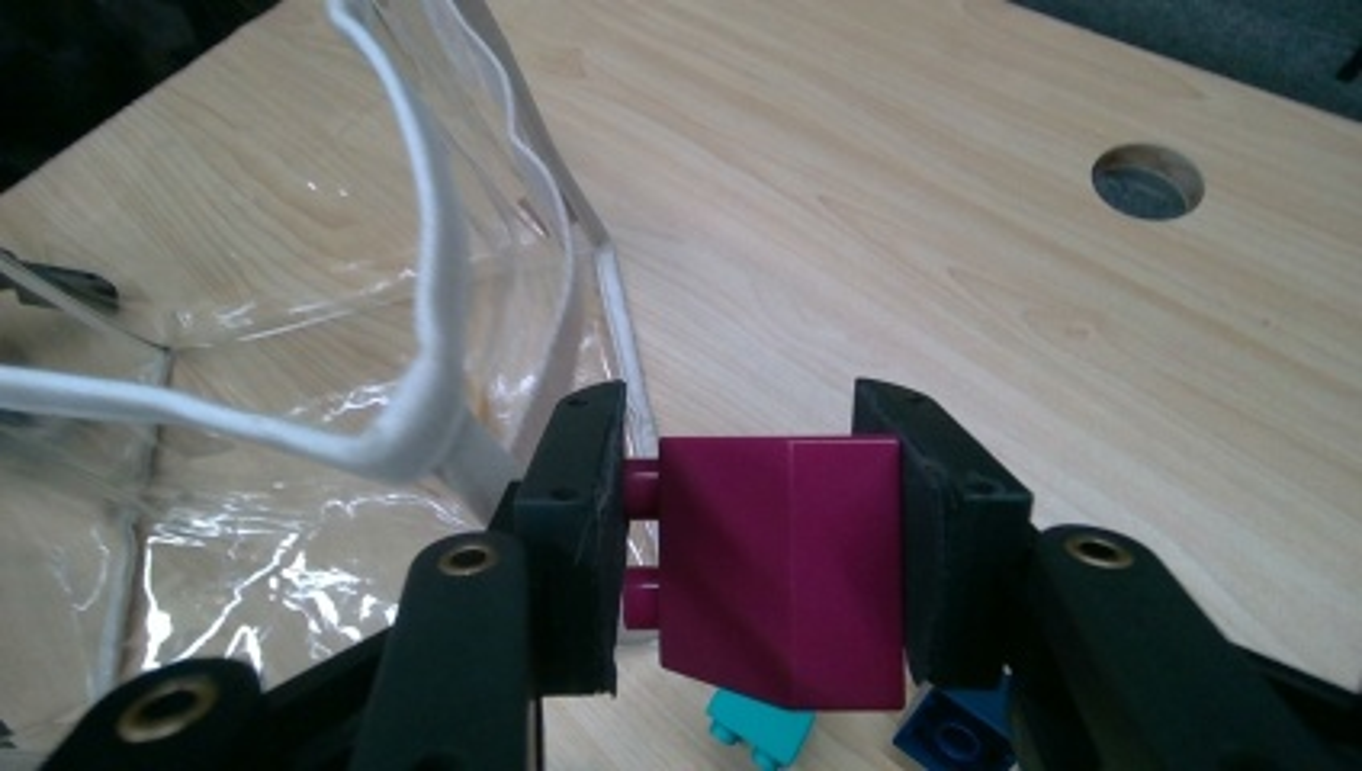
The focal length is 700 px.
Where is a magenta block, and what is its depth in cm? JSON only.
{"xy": [778, 505], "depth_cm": 8.5}
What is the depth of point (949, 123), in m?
0.370
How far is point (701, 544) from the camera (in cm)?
8.9
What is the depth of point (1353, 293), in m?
0.299
